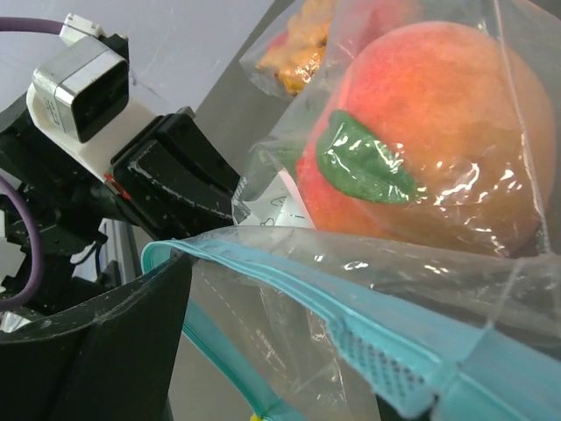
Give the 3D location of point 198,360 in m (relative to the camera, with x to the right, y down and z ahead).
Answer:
(-0.080, 0.144, 0.334)

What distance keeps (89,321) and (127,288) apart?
0.024 metres

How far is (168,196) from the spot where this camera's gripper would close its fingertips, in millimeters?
96

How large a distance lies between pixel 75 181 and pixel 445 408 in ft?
0.914

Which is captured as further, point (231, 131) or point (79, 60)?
point (231, 131)

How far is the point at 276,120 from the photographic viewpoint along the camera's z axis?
0.440 meters

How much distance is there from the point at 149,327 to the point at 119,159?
0.136m

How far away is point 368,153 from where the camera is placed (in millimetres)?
156

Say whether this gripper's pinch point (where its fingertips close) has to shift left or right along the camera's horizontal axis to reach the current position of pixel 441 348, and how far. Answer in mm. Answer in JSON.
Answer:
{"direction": "right", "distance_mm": 37}

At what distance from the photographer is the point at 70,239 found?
297mm

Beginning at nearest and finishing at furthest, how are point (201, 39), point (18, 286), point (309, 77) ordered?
point (309, 77)
point (18, 286)
point (201, 39)

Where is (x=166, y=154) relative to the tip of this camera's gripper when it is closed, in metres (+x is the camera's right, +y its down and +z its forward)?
(-0.066, -0.056, 0.060)

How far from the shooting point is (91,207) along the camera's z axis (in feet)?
0.941

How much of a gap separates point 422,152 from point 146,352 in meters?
0.128

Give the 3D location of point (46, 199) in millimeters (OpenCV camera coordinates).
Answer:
(-187, -11, 272)

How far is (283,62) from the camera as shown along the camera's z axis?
36.5 cm

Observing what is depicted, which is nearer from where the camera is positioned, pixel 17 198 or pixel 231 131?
pixel 17 198

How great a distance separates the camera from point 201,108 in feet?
2.249

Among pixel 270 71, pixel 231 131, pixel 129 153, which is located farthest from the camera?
pixel 231 131

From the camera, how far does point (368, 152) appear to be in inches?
6.14

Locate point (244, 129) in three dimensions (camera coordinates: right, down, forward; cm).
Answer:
(-5.2, -12.2, 49.8)

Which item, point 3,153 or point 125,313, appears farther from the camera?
point 3,153

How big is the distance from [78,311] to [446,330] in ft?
0.281

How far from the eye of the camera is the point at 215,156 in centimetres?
22.7

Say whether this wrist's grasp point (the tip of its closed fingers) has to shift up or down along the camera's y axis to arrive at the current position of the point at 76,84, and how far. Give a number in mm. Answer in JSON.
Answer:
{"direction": "up", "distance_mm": 84}

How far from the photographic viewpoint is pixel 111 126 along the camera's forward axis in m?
0.206

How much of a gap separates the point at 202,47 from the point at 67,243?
56.0cm
